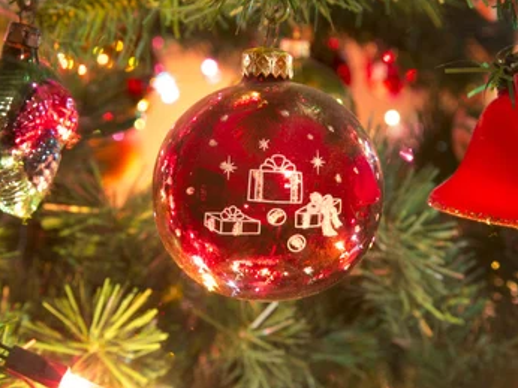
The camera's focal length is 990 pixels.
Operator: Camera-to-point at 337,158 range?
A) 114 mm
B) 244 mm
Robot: B)
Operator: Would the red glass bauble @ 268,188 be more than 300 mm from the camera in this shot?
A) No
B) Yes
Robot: A)
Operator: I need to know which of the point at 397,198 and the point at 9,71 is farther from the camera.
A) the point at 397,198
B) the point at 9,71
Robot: A)
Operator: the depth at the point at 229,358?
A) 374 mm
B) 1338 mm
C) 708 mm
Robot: A)
